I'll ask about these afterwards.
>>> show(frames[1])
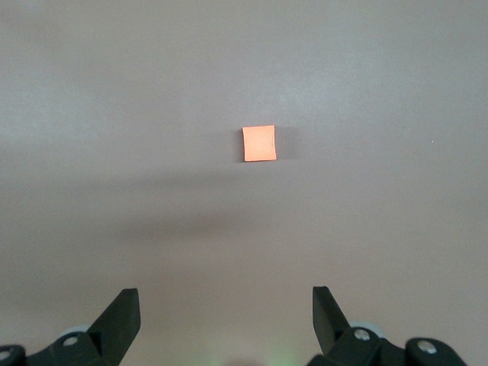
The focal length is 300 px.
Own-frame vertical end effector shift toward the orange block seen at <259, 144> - Up
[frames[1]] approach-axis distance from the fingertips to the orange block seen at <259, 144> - 0.403 m
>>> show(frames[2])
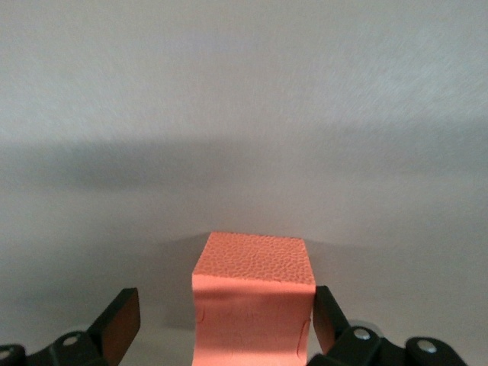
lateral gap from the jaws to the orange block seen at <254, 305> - 0.015 m to the right
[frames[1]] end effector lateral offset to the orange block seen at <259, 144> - 0.040 m to the right
